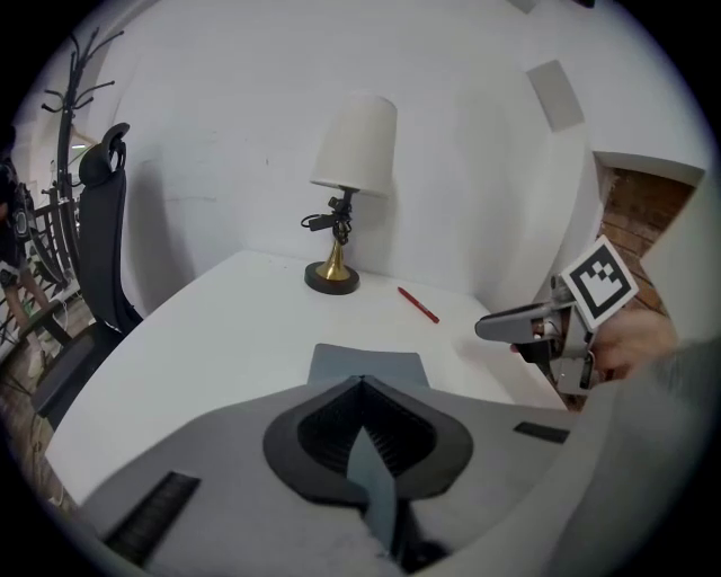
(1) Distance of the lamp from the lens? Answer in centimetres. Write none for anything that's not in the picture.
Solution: 31.3 centimeters
